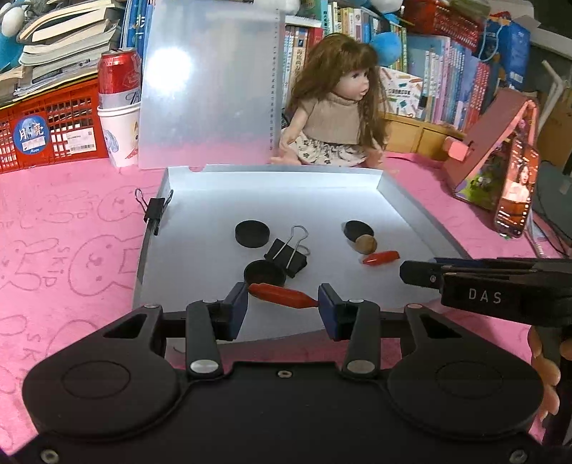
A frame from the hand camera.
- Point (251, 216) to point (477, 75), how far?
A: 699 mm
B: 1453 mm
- A
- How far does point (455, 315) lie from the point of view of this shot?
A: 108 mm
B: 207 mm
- B
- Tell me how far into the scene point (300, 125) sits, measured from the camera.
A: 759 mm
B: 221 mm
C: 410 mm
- C
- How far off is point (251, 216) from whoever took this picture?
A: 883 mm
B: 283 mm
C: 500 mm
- B
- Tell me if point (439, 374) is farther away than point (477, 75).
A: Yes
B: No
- B
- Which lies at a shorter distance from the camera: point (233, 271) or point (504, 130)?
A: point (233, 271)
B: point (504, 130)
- A
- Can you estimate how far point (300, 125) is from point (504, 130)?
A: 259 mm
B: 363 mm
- B
